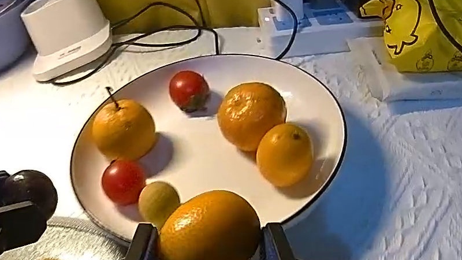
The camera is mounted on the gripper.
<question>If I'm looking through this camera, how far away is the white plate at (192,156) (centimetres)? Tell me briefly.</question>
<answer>The camera is 24.0 cm from the white plate at (192,156).</answer>
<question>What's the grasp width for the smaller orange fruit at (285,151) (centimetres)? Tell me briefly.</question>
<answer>I'd estimate 3.3 cm.</answer>
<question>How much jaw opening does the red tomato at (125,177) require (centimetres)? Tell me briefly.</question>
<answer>Probably around 2.7 cm.</answer>
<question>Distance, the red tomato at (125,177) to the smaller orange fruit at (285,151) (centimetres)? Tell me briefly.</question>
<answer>My estimate is 9.4 cm.</answer>
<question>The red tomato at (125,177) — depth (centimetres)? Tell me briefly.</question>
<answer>Around 20.6 cm.</answer>
